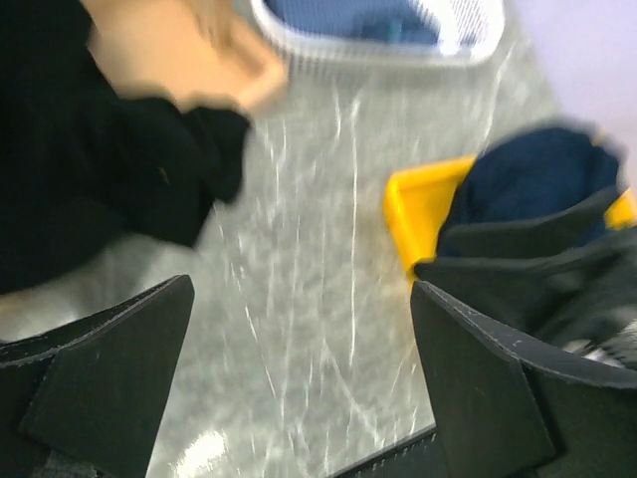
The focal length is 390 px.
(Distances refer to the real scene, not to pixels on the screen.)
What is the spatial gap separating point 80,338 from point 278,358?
389mm

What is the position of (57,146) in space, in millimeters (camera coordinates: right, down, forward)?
(-185, -67, 274)

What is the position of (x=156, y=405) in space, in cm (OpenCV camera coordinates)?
(-4.9, 5.0, 11.8)

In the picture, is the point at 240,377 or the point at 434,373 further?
the point at 240,377

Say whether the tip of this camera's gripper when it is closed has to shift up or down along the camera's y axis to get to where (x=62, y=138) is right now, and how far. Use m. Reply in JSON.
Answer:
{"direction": "up", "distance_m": 0.090}

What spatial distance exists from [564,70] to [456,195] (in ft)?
1.145

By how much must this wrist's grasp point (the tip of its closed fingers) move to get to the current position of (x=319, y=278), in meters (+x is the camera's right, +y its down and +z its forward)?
(0.009, 0.028, 0.339)

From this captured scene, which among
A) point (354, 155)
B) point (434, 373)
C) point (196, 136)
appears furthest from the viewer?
point (354, 155)

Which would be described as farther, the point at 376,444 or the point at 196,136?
the point at 376,444

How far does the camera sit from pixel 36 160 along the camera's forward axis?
0.900ft

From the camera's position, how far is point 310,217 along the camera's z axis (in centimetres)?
50.3

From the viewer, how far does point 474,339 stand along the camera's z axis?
90 mm

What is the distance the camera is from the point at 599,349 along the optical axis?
21.7 centimetres

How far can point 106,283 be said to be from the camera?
0.429 metres

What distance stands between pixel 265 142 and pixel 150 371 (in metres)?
0.433

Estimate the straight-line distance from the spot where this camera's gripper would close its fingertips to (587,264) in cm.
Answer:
14.9

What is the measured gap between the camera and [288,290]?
1.560 ft

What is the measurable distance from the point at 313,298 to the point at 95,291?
246 mm

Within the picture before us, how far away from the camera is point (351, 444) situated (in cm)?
45.4

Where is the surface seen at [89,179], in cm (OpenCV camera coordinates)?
(-19.2, -5.2, 32.5)

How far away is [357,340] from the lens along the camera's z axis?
483 mm

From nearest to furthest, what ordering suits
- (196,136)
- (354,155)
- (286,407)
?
(196,136)
(286,407)
(354,155)

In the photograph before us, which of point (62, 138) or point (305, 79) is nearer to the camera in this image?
point (62, 138)

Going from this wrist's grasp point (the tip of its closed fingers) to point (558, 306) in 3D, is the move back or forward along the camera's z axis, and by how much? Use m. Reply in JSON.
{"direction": "forward", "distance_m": 0.062}

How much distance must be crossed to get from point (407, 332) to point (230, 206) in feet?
0.902

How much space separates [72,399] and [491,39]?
62.8 cm

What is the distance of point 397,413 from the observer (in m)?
0.475
